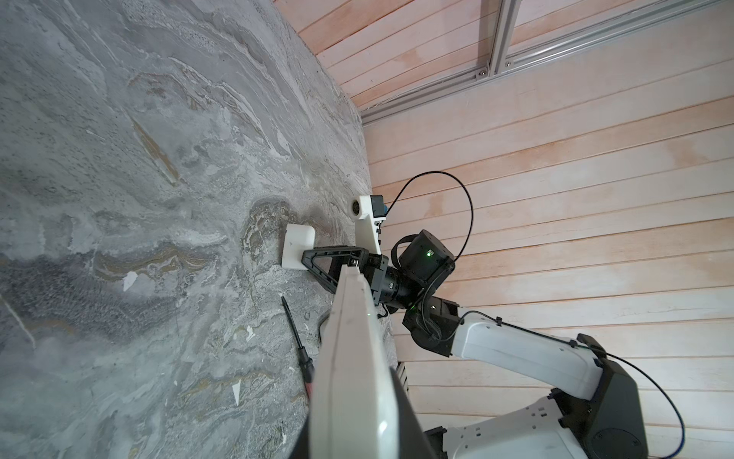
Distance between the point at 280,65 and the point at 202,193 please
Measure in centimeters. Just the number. 26.4
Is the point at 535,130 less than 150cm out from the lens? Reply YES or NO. YES
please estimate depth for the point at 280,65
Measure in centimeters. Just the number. 39.6
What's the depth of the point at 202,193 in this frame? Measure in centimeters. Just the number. 23.8
